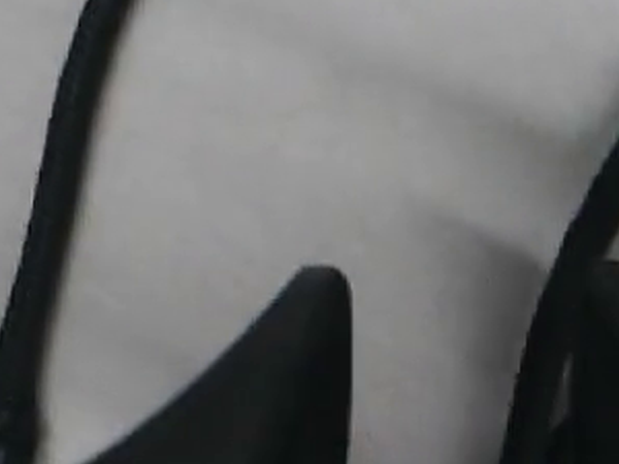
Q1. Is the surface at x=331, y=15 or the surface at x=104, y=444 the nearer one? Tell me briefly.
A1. I'd say the surface at x=331, y=15.

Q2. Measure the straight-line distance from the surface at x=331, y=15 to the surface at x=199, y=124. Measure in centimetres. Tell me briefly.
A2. About 3.1 centimetres apart.

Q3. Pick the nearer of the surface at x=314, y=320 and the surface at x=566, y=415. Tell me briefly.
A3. Should be the surface at x=314, y=320.

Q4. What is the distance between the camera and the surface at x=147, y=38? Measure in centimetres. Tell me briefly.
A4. 18.1 centimetres, roughly.

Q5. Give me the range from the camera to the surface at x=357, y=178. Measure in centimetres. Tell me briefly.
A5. Roughly 17.7 centimetres.

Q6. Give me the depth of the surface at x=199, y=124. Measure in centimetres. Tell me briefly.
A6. The camera is 18.3 centimetres from the surface at x=199, y=124.

